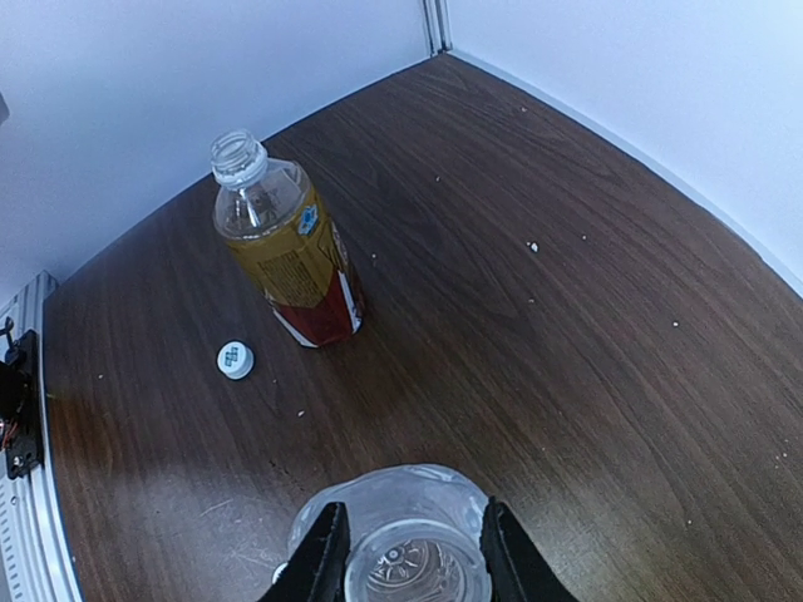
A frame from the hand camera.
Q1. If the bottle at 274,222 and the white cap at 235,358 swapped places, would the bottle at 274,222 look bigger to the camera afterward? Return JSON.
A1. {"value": "no"}

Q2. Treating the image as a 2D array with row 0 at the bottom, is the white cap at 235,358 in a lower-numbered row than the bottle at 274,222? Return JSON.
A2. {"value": "yes"}

